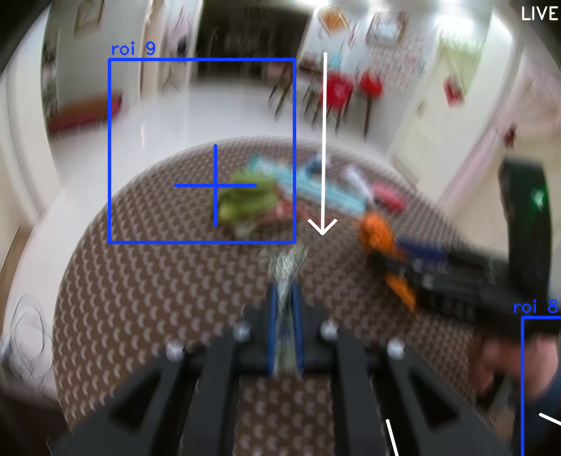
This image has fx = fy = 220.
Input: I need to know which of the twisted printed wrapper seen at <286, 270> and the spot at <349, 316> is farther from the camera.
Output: The spot at <349, 316>
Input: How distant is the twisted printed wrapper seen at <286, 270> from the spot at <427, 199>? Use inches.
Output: 76.6in
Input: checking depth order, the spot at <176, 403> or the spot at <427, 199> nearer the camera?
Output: The spot at <176, 403>
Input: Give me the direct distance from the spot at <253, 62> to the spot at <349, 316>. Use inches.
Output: 230.2in
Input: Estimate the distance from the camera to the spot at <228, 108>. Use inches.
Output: 97.2in
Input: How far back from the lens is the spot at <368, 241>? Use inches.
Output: 7.7in
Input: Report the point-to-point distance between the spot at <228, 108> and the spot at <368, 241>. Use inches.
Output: 115.7in
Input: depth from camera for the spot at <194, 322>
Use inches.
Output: 5.2in
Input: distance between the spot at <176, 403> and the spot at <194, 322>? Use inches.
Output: 3.7in
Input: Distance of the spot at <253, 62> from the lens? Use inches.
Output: 159.7in
